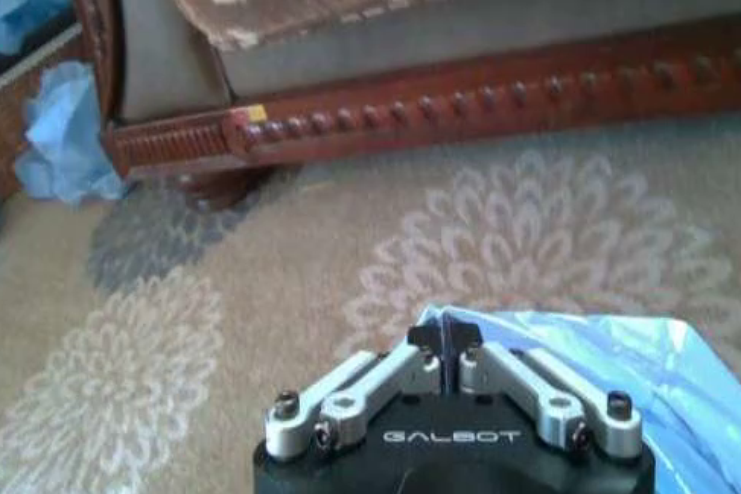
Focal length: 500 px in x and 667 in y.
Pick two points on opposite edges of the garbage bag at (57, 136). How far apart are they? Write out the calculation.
True size ≈ 28.2 cm
Opposite edges: (41, 78), (76, 204)
Size in pixels = sqrt((76 - 41)^2 + (204 - 78)^2) = 131 px
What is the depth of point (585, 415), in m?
0.13
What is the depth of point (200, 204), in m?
0.89
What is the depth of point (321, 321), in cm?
64.3
